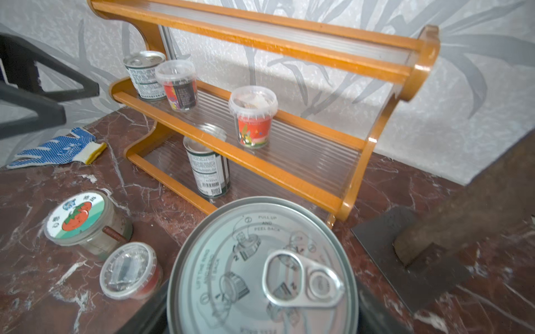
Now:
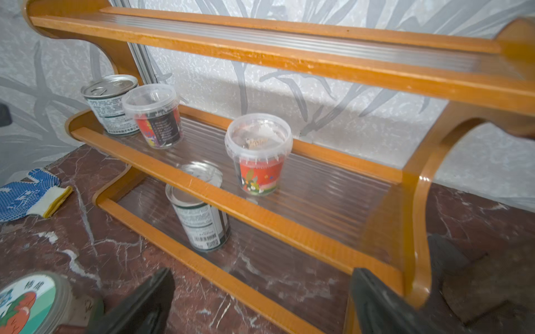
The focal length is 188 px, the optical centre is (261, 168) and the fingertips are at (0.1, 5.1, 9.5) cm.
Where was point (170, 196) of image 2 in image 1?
[187, 147]
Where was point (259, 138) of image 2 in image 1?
[253, 103]
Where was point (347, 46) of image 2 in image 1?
[316, 38]
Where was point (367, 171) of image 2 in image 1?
[337, 138]
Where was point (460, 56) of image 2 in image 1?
[389, 50]
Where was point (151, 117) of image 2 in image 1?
[176, 85]
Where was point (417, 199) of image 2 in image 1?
[364, 154]
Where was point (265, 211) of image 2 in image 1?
[254, 157]
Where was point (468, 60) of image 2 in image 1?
[389, 52]
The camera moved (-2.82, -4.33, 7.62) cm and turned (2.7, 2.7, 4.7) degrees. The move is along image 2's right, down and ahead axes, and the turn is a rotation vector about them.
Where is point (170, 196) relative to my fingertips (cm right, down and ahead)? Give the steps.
Match in image 1: (187, 147)
Lens distortion: small, but non-square pixels can throw off triangulation
Depth ≈ 24.5 cm
Right of the camera ≈ -11.8 cm
Down from the camera ≈ 3.5 cm
From the fingertips = (right, down, depth) − fingertips = (-11.8, 3.5, 24.5) − (0.1, 5.1, 9.5) = (-11.9, -1.6, 15.0) cm
Would the fingertips close on that exact spot? no
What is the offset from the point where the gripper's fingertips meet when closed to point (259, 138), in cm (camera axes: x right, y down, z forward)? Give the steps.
Match in image 1: (253, 103)
Lens distortion: small, but non-square pixels can throw off triangulation
Depth ≈ 19.8 cm
Right of the camera ≈ -0.2 cm
Down from the camera ≈ -2.9 cm
From the fingertips = (right, down, depth) − fingertips = (-0.2, -2.9, 19.8) − (0.1, 5.1, 9.5) = (-0.3, -8.0, 10.3) cm
Would the fingertips close on that exact spot? no
